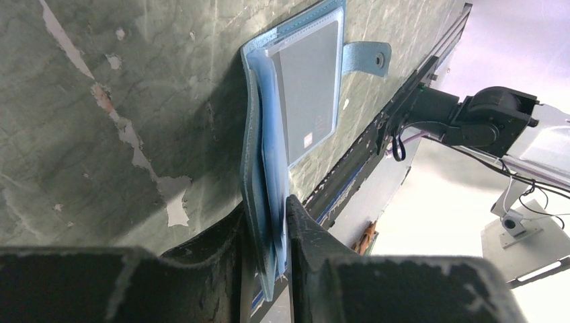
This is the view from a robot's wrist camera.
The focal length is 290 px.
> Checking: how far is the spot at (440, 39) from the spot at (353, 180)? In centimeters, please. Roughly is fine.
approx 29 centimeters
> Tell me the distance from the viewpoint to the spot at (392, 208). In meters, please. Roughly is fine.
It's roughly 1.06 meters from the lens.
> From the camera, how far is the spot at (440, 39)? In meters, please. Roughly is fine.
Depth: 0.47 meters.
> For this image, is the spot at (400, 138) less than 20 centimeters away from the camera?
no
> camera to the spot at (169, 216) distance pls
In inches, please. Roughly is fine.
6 inches.
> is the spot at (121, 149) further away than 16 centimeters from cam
no
